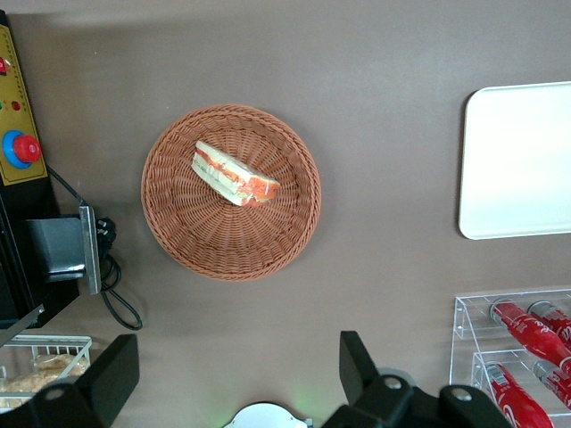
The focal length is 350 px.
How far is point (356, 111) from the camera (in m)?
0.58
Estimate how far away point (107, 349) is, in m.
0.13
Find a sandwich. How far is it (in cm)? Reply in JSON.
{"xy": [234, 176], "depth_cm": 51.3}
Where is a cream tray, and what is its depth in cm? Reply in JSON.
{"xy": [517, 160], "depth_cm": 60.2}
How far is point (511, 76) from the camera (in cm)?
56.9
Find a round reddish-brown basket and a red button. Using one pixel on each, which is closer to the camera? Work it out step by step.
Round reddish-brown basket: at (179, 232), depth ≈ 61.1 cm
Red button: at (19, 148), depth ≈ 51.9 cm
Compare the depths: 51.9 < 61.1
Answer: red button
